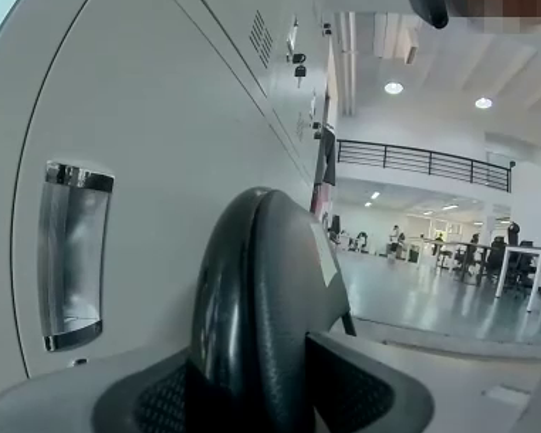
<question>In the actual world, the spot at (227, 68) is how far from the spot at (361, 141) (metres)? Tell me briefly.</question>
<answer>7.99 meters or so.</answer>
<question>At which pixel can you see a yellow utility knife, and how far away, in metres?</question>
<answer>This photo doesn't show any yellow utility knife.</answer>
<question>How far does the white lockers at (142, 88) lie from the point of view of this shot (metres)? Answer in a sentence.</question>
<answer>It's 0.11 meters away.</answer>
